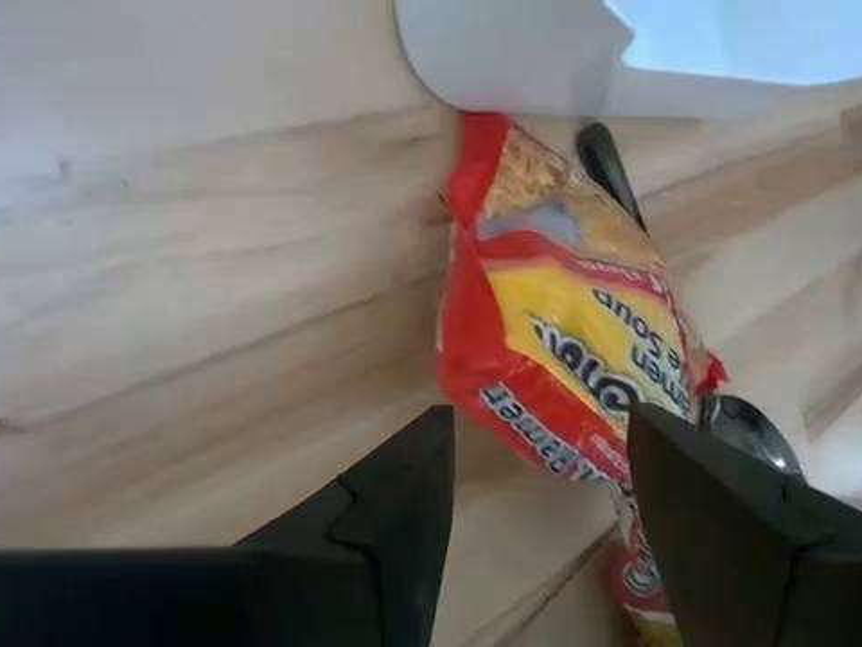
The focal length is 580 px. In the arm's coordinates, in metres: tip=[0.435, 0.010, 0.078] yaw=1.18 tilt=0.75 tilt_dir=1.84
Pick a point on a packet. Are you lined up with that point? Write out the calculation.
Packet: pixel (557, 362)
Where the gripper would land, going straight down: (363, 410)
Gap right in the picture ≈ 0.023 m
Gap up in the picture ≈ 0.014 m
Picture right, in the arm's axes = (cos(yaw), sin(yaw)) = (cos(1.18), sin(1.18)) = (0.381, 0.925)
Picture up, in the arm's axes = (-sin(yaw), cos(yaw)) = (-0.925, 0.381)
Move = gap right * picture right + gap up * picture up = 0.023 * (0.381, 0.925) + 0.014 * (-0.925, 0.381) = (-0.004, 0.027) m
New position = tip + move = (0.435, 0.010) + (-0.004, 0.027) = (0.431, 0.037) m
Distance to move = sqrt((-0.004)^2 + 0.027^2) = 0.027 m
Lined up (within 0.02 m)? 0.027 >= 0.02, so no
